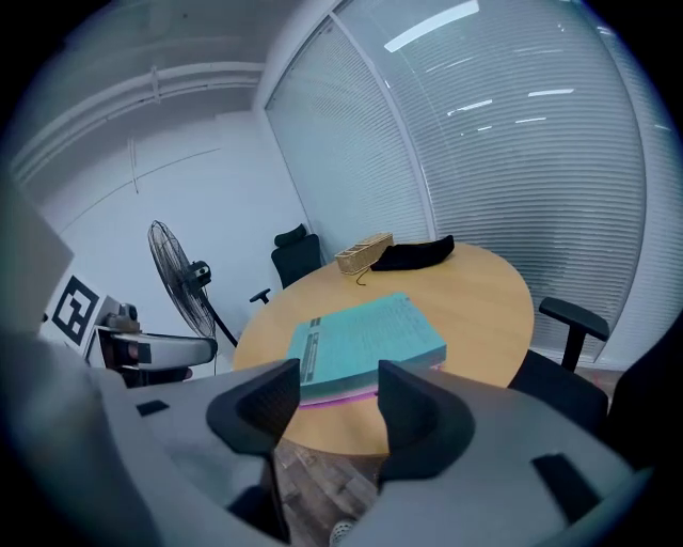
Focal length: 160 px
<question>Estimate depth: the point at (241, 315).</question>
<answer>About 135.4 centimetres.</answer>
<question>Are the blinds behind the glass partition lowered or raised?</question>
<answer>Lowered.</answer>
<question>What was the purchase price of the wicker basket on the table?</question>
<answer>The photo cannot show that.</answer>
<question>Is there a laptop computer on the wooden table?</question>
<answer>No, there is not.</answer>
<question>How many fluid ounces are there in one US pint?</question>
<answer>One US pint contains 16 US fluid ounces.</answer>
<question>Determine whether the point at (407, 238) is positioned at a distance of less than 40 centimetres from the camera. (yes/no)</question>
<answer>No.</answer>
